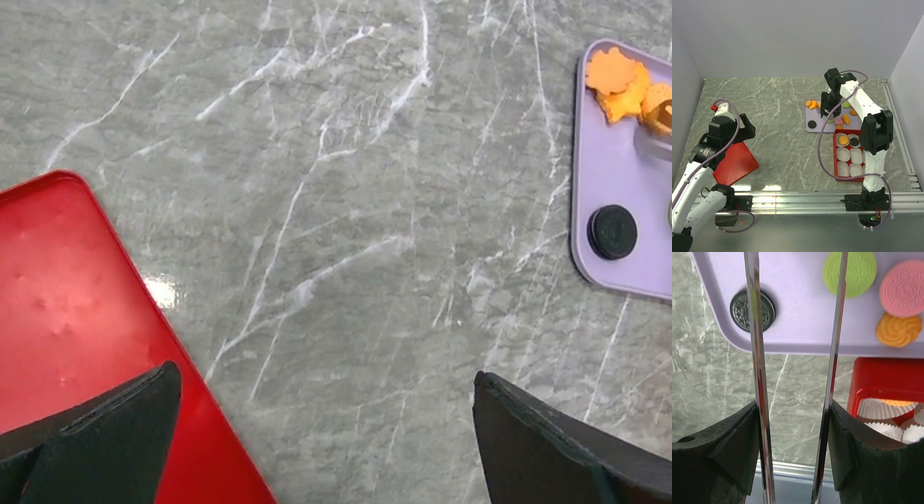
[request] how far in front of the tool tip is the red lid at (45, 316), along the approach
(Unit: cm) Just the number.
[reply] 10.3
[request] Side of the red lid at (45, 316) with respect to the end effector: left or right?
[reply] left
